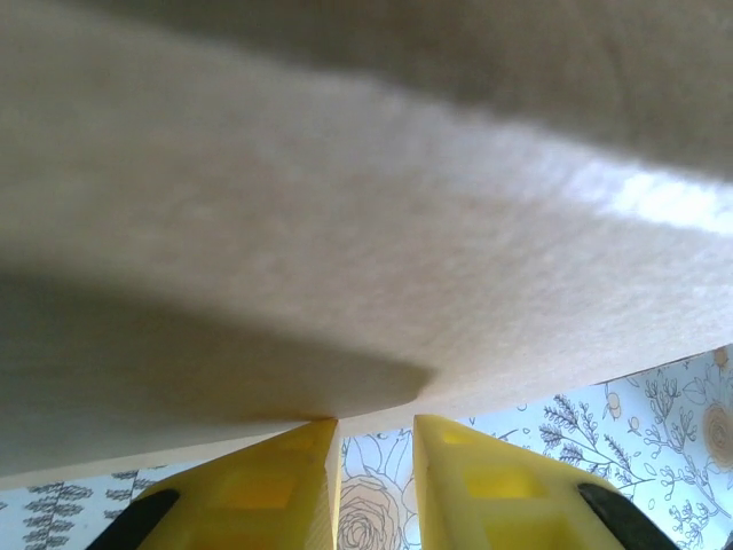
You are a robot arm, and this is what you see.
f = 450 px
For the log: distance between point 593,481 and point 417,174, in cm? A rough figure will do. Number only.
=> 5
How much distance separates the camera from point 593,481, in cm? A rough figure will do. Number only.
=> 6
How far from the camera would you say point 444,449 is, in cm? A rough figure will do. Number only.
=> 7
